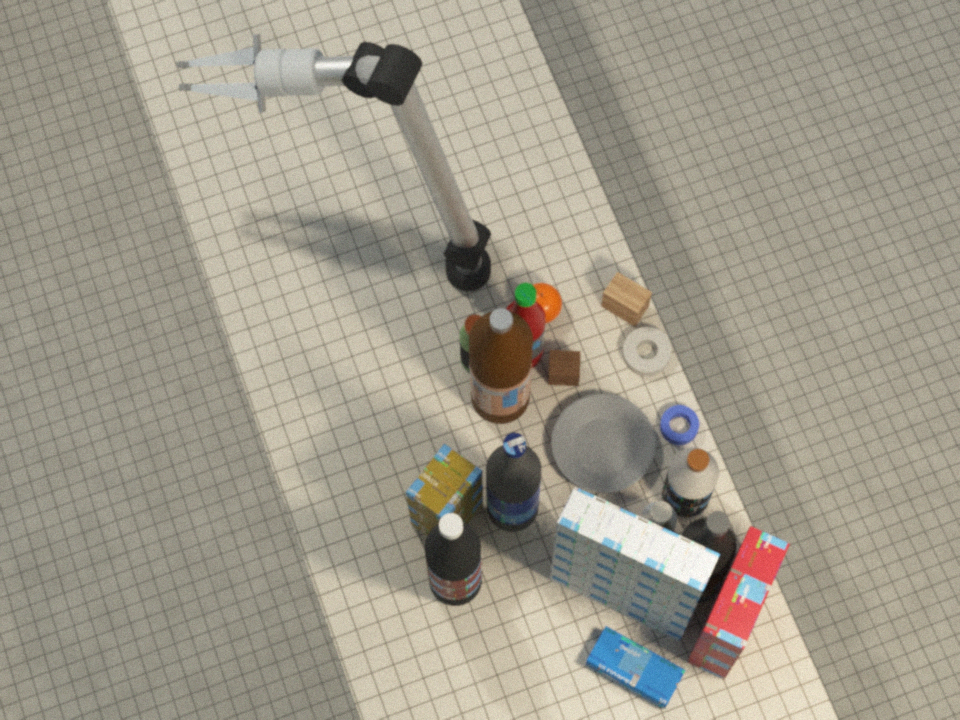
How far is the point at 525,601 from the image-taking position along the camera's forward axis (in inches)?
103.16

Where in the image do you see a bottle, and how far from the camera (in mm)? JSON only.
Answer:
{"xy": [500, 366], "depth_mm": 2491}

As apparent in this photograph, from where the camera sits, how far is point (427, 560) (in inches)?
96.63

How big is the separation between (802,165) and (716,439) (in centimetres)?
59.0

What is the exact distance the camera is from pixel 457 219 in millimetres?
2598

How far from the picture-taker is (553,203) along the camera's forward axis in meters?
2.838

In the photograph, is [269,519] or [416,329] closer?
[416,329]

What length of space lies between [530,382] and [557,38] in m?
1.222

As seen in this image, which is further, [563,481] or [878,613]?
[878,613]

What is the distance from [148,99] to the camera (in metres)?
2.906

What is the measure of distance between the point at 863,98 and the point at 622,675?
1532 mm

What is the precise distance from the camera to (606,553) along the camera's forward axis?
2361 mm

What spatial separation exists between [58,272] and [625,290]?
1.278 meters

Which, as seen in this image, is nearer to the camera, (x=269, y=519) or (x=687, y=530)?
(x=687, y=530)

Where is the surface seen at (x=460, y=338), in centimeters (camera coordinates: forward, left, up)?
(265.1, 2.8, 3.1)

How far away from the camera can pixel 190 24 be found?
116.25 inches

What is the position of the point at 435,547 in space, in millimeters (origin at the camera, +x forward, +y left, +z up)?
(2424, 59, -248)

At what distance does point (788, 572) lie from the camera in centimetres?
328.1
